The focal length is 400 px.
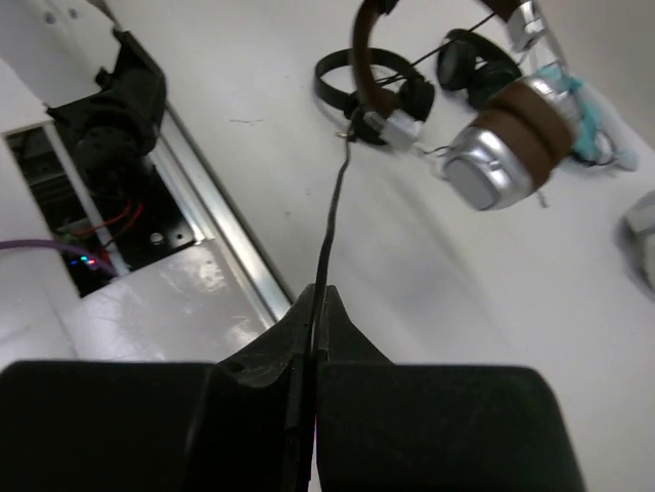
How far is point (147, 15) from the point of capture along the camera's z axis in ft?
1.766

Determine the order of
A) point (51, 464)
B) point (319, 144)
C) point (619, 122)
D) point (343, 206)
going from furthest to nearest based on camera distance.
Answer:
point (619, 122), point (319, 144), point (343, 206), point (51, 464)

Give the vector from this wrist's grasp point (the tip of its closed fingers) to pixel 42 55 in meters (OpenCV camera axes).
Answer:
(-0.187, -0.141, 0.111)

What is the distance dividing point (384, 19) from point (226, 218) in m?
0.467

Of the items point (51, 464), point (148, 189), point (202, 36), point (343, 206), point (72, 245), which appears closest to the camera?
point (51, 464)

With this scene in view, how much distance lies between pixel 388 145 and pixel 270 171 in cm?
16.8

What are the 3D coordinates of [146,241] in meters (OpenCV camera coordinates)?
(-0.186, -0.002, 0.392)

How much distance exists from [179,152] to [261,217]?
0.409 feet

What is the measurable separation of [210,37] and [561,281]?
1.865ft

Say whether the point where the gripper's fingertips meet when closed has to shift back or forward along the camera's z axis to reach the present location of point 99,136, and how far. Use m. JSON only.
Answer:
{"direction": "forward", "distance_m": 0.159}

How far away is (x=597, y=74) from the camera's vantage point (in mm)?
718

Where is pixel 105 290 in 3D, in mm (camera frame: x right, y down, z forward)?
(-210, 43, 363)

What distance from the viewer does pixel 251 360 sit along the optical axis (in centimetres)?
8.0

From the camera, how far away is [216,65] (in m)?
0.530

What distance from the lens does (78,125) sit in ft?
0.994

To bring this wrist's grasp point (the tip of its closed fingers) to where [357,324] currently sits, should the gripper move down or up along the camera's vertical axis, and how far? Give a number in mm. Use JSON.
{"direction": "down", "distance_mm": 64}

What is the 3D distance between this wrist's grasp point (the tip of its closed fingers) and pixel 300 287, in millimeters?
269

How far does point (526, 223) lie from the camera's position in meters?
0.536

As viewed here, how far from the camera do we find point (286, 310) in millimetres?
401

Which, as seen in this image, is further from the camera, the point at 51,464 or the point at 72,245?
the point at 72,245

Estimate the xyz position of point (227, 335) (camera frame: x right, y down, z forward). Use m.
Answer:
(-0.100, 0.085, 0.369)

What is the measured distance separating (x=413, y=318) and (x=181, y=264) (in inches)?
9.61

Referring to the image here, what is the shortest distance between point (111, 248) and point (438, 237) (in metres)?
0.356

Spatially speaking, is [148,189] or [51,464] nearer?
[51,464]

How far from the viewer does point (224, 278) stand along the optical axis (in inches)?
15.47

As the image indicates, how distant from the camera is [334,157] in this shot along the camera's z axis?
19.96 inches
